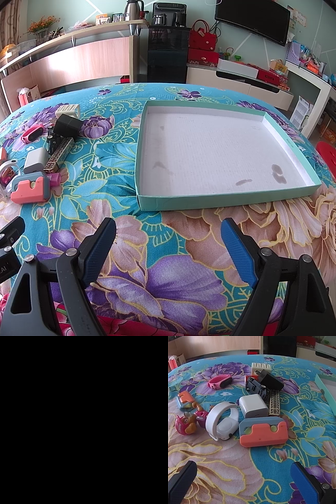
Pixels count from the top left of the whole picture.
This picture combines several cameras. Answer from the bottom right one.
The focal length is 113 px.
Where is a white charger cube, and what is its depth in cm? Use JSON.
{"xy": [253, 406], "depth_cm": 18.3}
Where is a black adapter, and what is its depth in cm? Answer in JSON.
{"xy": [271, 379], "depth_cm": 22.0}
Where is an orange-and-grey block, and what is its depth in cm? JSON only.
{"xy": [263, 432], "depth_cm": 15.4}
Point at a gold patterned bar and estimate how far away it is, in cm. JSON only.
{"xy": [274, 405], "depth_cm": 19.9}
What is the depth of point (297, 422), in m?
0.188
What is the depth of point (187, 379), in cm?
32.3
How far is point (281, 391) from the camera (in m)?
0.252
